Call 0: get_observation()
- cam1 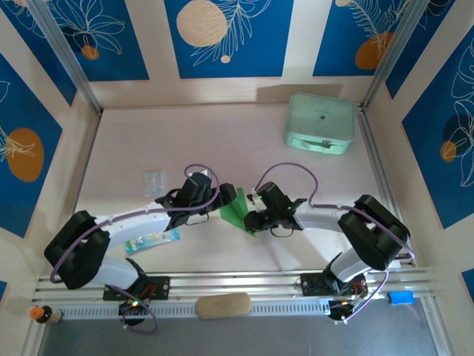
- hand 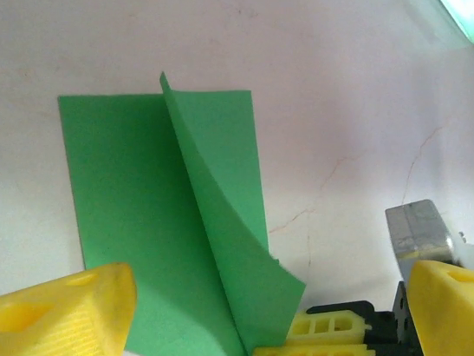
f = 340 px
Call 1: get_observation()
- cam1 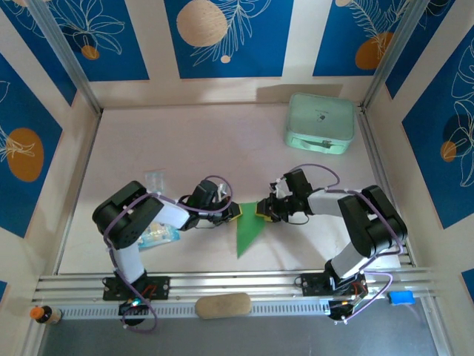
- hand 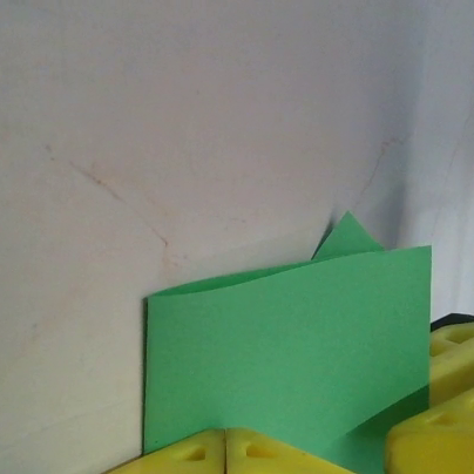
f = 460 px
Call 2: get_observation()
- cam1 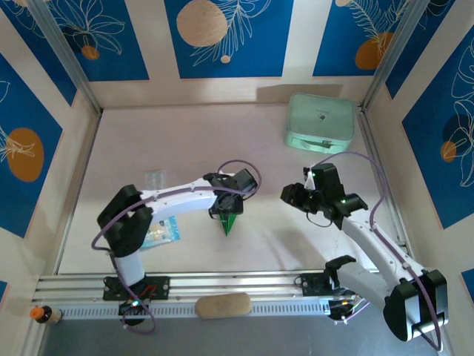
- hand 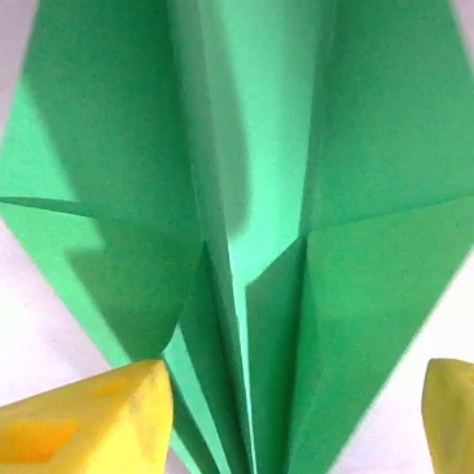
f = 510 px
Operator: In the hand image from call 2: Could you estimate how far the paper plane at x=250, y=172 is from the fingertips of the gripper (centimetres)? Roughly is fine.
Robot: 5 cm
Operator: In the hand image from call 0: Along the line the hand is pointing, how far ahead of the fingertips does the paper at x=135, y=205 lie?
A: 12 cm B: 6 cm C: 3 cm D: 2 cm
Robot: B
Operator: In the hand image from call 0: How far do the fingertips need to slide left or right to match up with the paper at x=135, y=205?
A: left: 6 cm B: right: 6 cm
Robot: A
